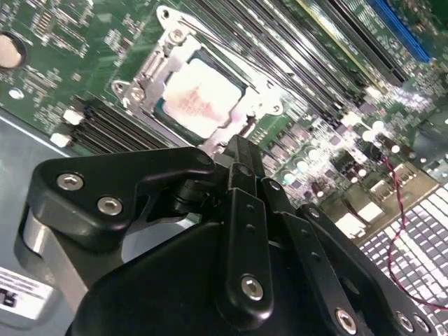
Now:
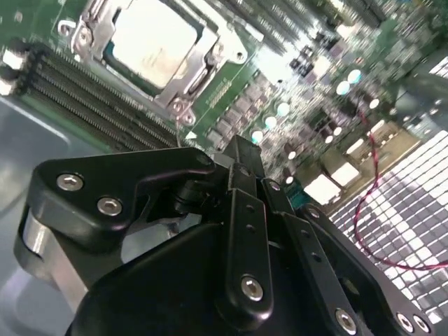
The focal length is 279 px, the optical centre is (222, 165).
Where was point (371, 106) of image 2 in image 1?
[393, 151]
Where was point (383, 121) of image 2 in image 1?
[403, 165]
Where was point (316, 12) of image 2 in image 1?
[347, 73]
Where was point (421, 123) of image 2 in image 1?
[439, 167]
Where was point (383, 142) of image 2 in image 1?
[403, 182]
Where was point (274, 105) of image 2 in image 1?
[304, 149]
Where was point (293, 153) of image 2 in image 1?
[321, 193]
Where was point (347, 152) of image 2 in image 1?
[370, 190]
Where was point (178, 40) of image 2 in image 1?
[224, 98]
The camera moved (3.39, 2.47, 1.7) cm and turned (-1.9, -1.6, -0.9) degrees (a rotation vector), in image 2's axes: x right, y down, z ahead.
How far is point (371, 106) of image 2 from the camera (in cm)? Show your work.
Same point in image 1: (393, 151)
Lens distortion: small
Corrected for the turn = (393, 151) rotated by (1.9, 1.6, 0.9) degrees = (405, 144)
Parallax in y = 144 - 106 = 38 px
Pixels from centre = 144 - 165 = -21 px
Depth = (focal length × move down - pixels from centre × move ahead) / parallax = (279 × 2.47 - (-21) × 1.7) / 38 = (689.13 - (-35.7)) / 38 = 724.83 / 38 = 19.1 cm
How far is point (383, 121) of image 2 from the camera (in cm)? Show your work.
Same point in image 1: (403, 165)
Lens distortion: small
Corrected for the turn = (403, 165) rotated by (1.9, 1.6, 0.9) degrees = (414, 159)
Parallax in y = 159 - 121 = 38 px
Pixels from centre = 159 - 165 = -6 px
Depth = (focal length × move down - pixels from centre × move ahead) / parallax = (279 × 2.47 - (-6) × 1.7) / 38 = (689.13 - (-10.2)) / 38 = 699.33 / 38 = 18.4 cm
